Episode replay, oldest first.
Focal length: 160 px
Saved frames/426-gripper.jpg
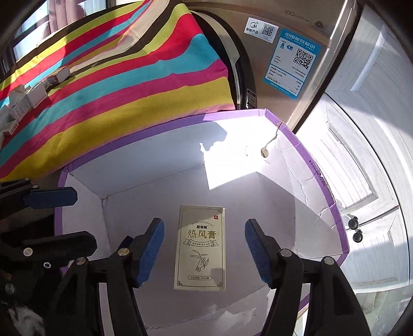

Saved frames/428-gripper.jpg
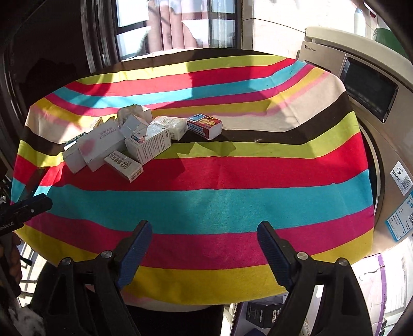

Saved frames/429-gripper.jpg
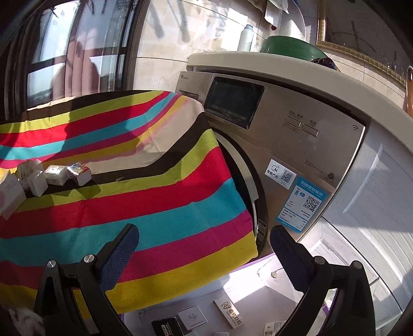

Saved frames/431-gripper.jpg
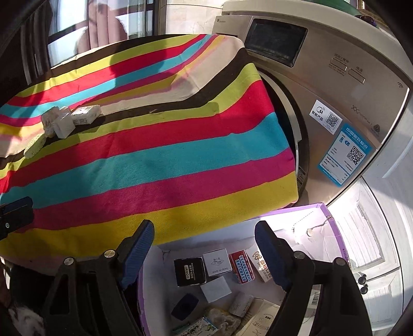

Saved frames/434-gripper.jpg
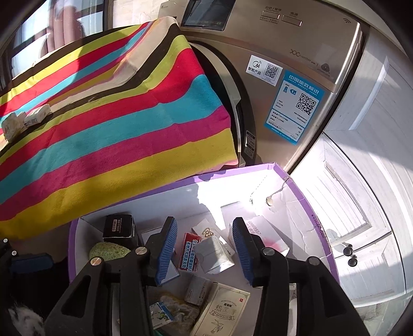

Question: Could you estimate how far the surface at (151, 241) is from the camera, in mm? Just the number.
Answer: 87

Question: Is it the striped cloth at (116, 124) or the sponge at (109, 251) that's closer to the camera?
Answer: sponge

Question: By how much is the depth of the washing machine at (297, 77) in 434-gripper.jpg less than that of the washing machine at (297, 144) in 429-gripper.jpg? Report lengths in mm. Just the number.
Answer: 75

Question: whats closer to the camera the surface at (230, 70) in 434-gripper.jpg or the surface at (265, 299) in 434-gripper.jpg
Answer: surface at (265, 299) in 434-gripper.jpg

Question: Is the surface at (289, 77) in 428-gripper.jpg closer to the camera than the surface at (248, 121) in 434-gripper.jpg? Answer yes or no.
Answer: no

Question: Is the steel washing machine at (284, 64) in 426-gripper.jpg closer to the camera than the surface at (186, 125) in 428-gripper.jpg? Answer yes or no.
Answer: yes

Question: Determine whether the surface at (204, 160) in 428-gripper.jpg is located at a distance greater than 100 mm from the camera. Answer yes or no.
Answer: yes

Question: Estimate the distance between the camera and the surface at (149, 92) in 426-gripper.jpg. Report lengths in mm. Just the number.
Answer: 161

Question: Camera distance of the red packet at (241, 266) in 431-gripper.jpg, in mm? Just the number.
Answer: 229

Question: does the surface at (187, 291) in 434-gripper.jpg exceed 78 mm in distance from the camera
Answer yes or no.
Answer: yes

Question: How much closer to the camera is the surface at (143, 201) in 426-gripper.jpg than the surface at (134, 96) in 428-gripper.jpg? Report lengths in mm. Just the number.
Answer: 210

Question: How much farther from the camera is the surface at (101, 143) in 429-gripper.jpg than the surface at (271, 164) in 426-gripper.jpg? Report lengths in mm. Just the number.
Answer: 152

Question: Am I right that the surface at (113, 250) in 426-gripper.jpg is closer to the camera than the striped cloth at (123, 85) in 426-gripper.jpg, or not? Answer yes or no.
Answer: no

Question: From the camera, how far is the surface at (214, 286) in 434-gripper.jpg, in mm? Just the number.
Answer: 175

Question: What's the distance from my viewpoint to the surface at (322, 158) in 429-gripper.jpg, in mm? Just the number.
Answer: 206

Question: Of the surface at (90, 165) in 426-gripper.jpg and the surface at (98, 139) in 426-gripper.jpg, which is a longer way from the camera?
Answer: surface at (90, 165) in 426-gripper.jpg

